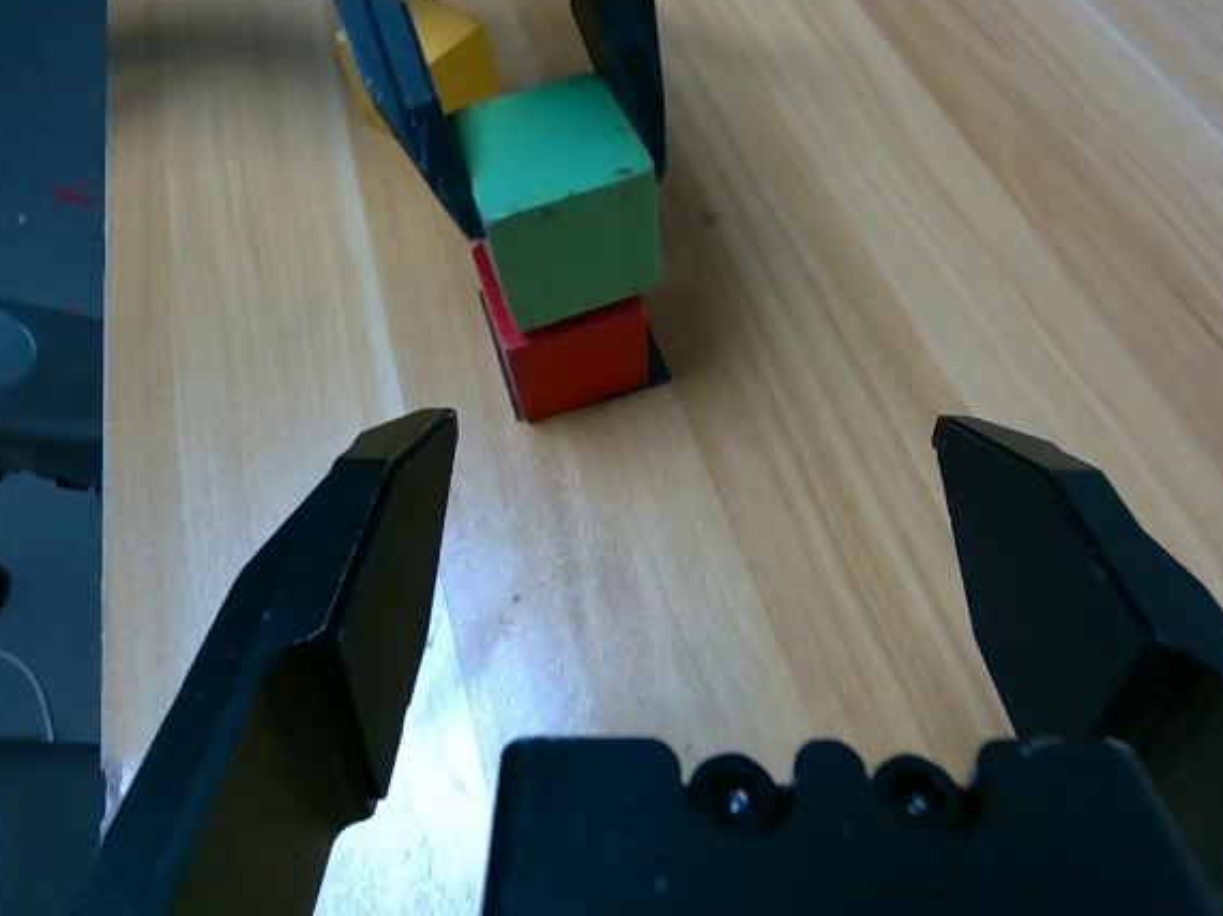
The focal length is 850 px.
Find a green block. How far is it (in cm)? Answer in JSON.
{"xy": [563, 176], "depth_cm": 19.6}
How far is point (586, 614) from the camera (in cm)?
21.9
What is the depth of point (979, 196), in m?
0.284
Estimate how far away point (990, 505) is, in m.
0.113
